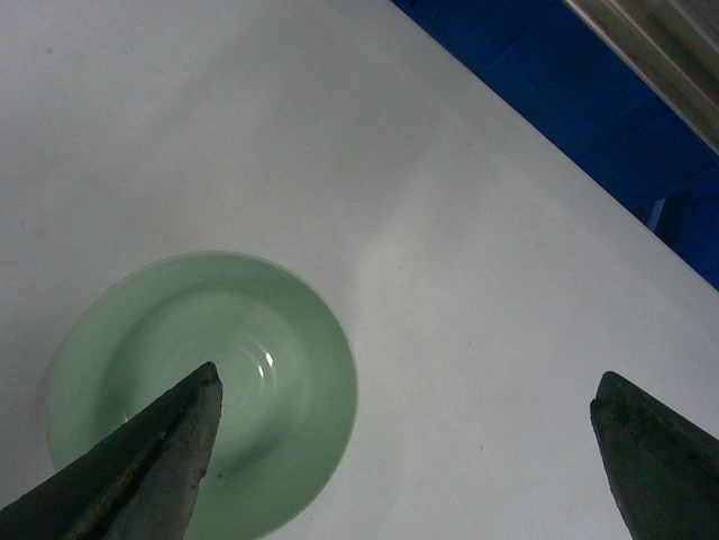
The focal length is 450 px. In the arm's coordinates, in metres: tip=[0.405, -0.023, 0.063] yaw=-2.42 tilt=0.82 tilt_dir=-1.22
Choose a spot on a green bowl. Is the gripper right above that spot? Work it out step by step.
Green bowl: at (254, 388)
Going straight down, the gripper lands at: (287, 381)
Gap right in the image ~ -0.016 m
Gap up in the image ~ -0.003 m
Image right, in the arm's axes = (cos(yaw), sin(yaw)) = (cos(-2.42), sin(-2.42)) = (-0.751, -0.661)
Image up, in the arm's axes = (-sin(yaw), cos(yaw)) = (0.661, -0.751)
Move = gap right * image right + gap up * image up = -0.016 * (-0.751, -0.661) + (-0.003) * (0.661, -0.751) = (0.010, 0.013) m
New position = tip + move = (0.405, -0.023) + (0.010, 0.013) = (0.415, -0.010) m
Distance to move = sqrt(0.010**2 + 0.013**2) = 0.016 m
Lined up (within 0.02 m)? 0.016 < 0.02, so yes
